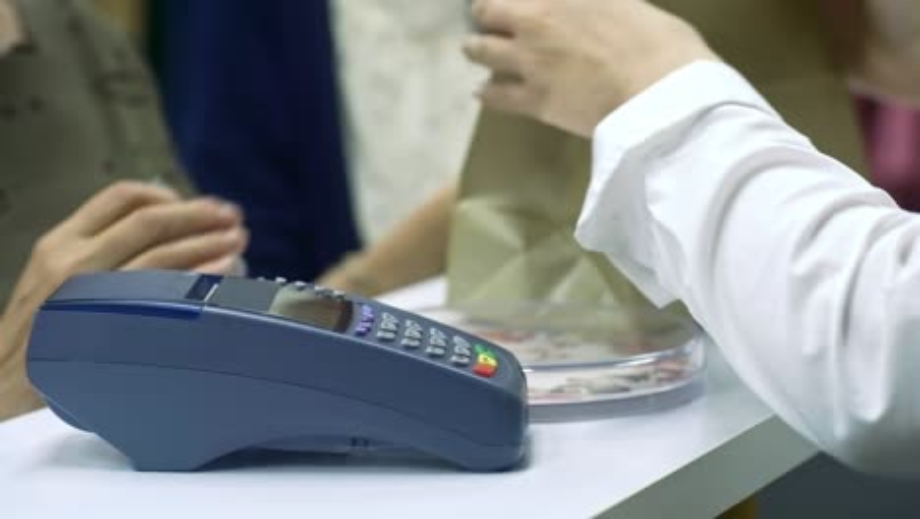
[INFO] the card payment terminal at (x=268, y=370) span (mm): 198
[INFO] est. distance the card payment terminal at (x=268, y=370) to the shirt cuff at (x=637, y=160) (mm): 175
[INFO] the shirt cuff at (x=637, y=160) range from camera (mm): 951
